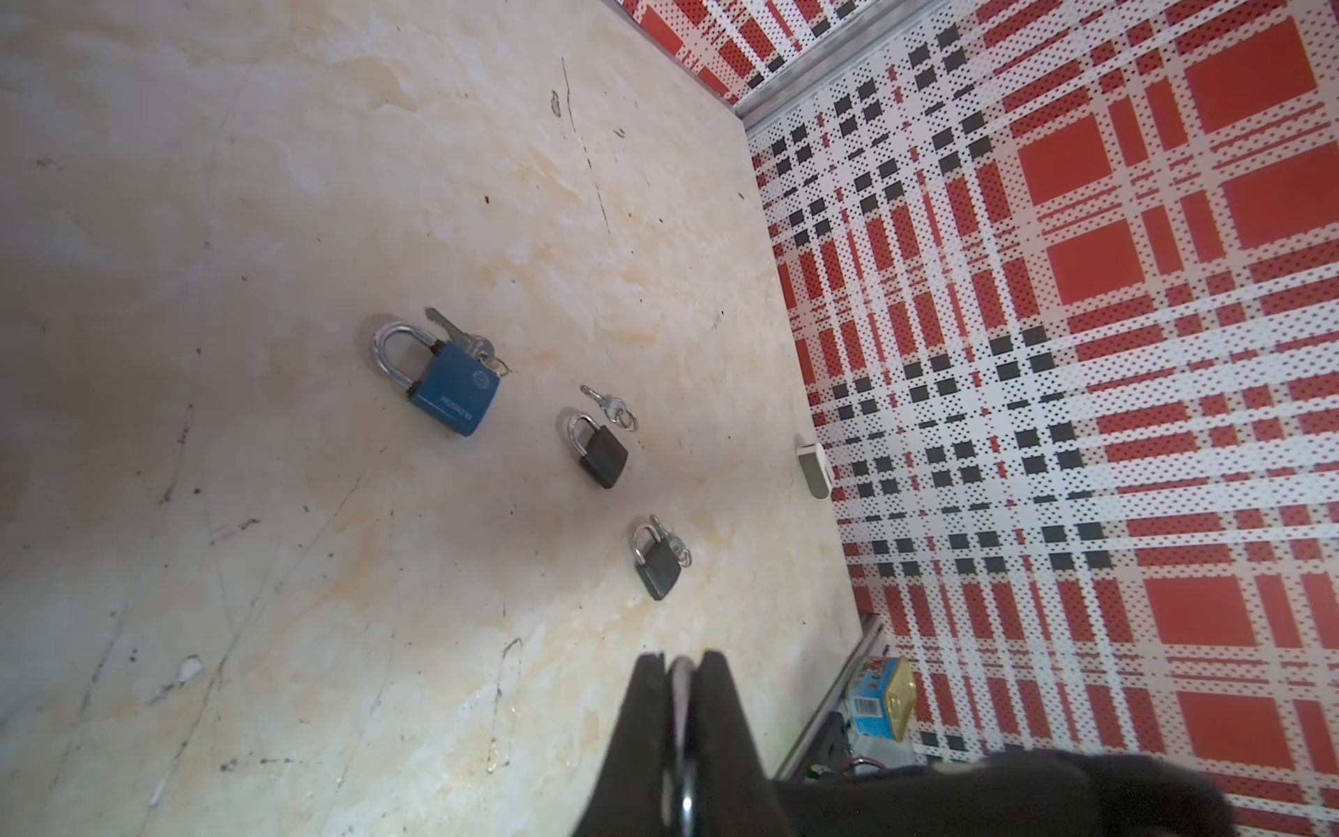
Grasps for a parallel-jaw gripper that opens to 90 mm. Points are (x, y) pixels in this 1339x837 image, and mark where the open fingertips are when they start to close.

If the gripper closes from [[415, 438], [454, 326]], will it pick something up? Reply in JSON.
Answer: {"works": true}

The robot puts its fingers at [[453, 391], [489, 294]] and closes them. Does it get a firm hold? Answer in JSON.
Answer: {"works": false, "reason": "finger_hits_object"}

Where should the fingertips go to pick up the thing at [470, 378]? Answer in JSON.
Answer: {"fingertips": [[402, 425], [460, 333]]}

